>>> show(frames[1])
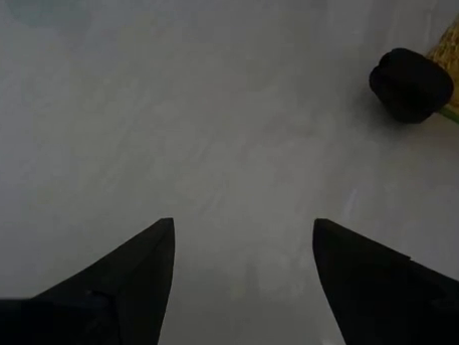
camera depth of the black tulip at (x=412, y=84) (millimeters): 185
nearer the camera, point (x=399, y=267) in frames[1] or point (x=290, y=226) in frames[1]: point (x=399, y=267) in frames[1]
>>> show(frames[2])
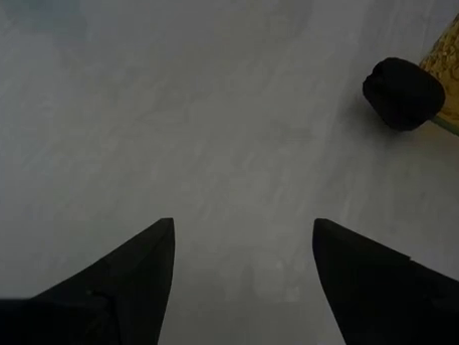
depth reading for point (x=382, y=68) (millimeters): 193
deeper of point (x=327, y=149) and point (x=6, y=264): point (x=327, y=149)
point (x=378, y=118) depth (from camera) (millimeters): 222
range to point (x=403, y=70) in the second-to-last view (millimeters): 187
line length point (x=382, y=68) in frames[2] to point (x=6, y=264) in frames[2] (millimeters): 235
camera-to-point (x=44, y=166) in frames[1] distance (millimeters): 184
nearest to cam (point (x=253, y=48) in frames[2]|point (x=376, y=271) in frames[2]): point (x=376, y=271) in frames[2]
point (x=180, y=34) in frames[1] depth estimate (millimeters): 226
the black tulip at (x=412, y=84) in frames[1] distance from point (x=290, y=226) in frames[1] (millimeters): 104
